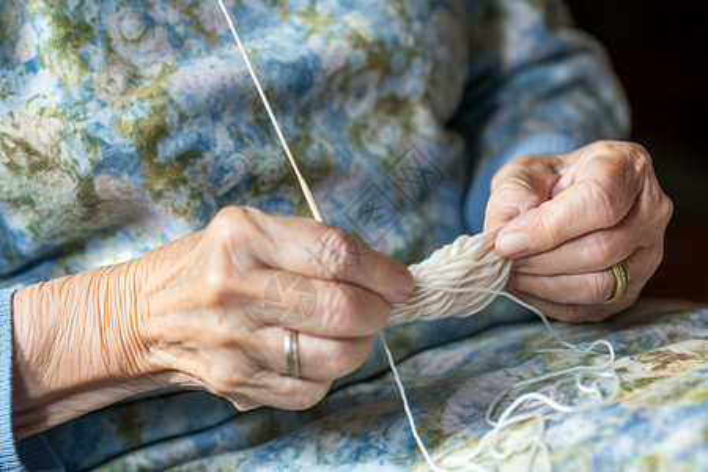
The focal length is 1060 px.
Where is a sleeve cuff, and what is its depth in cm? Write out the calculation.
Location: (499, 162)
Opposite edges: (464, 210), (556, 134)
Size in pixels = sqrt((556 - 464)^2 + (210 - 134)^2) = 119 px
True size ≈ 6.3 cm
Depth = focal length * true size / size in pixels = 1060 * 6.3 / 119 = 56.1 cm
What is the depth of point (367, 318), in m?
0.400
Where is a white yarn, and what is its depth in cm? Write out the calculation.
Location: (455, 280)
Opposite edges: (389, 323), (496, 254)
Size in pixels = sqrt((496 - 389)^2 + (323 - 254)^2) = 127 px
True size ≈ 5.3 cm
Depth = focal length * true size / size in pixels = 1060 * 5.3 / 127 = 44.2 cm
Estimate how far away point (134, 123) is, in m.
0.456
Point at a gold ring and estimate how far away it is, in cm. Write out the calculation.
Location: (291, 353)
Opposite edges: (290, 329), (296, 378)
Size in pixels = sqrt((296 - 290)^2 + (378 - 329)^2) = 49 px
True size ≈ 1.8 cm
Depth = focal length * true size / size in pixels = 1060 * 1.8 / 49 = 38.9 cm
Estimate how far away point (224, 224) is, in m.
0.395
